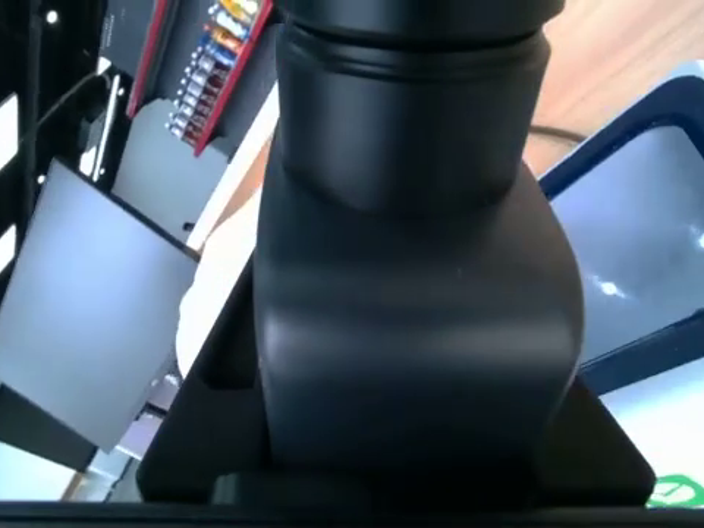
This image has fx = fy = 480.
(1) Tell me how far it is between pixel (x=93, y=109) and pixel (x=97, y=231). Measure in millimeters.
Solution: 4545 mm
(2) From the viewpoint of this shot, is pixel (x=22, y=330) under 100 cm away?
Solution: yep
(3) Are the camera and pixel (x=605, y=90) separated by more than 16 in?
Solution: nope
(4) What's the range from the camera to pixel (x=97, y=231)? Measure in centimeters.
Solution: 63.4 cm
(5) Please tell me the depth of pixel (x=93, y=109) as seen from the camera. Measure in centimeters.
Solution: 442.1 cm
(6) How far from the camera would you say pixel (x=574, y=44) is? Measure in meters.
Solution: 0.378 m
